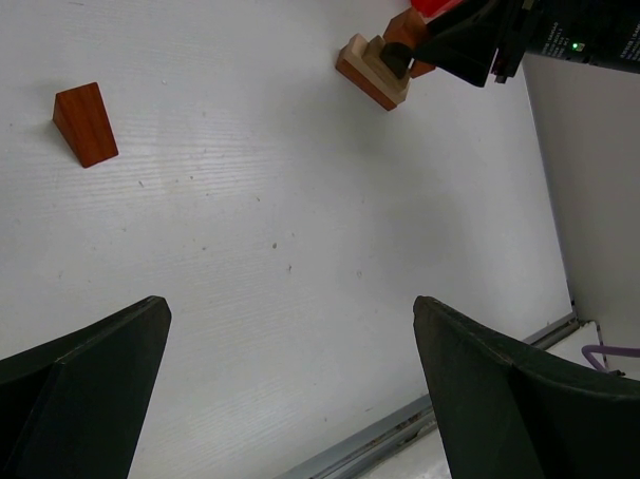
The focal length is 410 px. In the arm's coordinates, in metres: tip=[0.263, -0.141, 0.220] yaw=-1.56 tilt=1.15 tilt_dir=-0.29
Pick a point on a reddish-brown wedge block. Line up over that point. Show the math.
Reddish-brown wedge block: pixel (80, 115)
Going straight down, the gripper lands at: (150, 320)
Gap right in the picture ≈ -0.063 m
Gap up in the picture ≈ 0.139 m
Picture right, in the arm's axes = (cos(yaw), sin(yaw)) = (cos(-1.56), sin(-1.56)) = (0.011, -1.000)
Picture up, in the arm's axes = (-sin(yaw), cos(yaw)) = (1.000, 0.011)
Move = gap right × picture right + gap up × picture up = -0.063 × (0.011, -1.000) + 0.139 × (1.000, 0.011) = (0.138, 0.065) m
Goal = tip + move = (0.263, -0.141) + (0.138, 0.065) = (0.401, -0.076) m
Length of the move = √(0.138² + 0.065²) = 0.153 m
Lined up to begin with (within 0.02 m)? 0.153 ≥ 0.02, so no
